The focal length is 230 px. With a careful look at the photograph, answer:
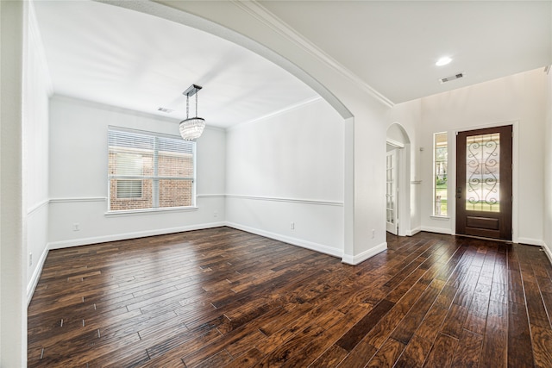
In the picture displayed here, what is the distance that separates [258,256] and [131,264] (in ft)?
6.04

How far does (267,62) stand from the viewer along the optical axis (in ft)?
9.20

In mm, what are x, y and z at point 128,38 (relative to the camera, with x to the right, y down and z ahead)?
(-1546, -1523, 2357)

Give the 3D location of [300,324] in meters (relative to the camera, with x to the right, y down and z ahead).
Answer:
(0.20, 1.17, 1.88)

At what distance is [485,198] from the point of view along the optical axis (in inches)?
184

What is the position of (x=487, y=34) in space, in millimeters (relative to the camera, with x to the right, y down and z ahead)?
(2055, -1448, 2189)

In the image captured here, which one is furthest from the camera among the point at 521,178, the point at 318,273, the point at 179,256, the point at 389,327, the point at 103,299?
the point at 521,178

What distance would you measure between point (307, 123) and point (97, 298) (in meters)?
3.77

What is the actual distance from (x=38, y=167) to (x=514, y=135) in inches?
309

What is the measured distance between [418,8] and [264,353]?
2.94 metres

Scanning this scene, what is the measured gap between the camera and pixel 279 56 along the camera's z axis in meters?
2.17

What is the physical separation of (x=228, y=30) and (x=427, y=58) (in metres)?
2.28

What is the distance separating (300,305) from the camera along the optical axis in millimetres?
2172

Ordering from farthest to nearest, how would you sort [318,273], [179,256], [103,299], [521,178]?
[521,178] > [179,256] > [318,273] > [103,299]

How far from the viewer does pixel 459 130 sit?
5027 millimetres

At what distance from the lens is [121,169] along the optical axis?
4.74m

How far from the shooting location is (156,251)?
152 inches

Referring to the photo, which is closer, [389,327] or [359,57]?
[389,327]

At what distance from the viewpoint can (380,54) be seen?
2566 mm

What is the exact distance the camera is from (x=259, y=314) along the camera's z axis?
79.4 inches

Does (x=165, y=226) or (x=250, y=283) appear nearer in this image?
(x=250, y=283)

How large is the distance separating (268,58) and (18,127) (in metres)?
1.90

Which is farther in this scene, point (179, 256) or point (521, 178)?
point (521, 178)
